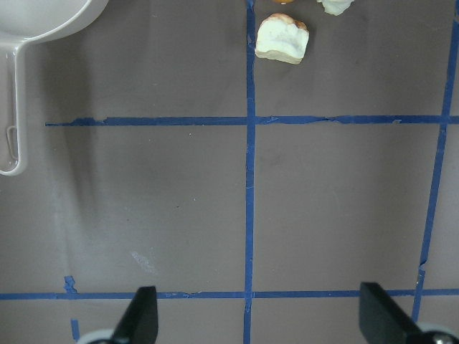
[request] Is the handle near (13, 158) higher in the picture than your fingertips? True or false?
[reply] True.
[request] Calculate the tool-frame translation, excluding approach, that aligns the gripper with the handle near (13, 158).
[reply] Go 0.255 metres left and 0.050 metres up.
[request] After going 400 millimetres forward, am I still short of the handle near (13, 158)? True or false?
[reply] false
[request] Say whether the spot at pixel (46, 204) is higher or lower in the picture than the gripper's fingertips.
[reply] In the picture, the spot at pixel (46, 204) appears higher than the gripper's fingertips.
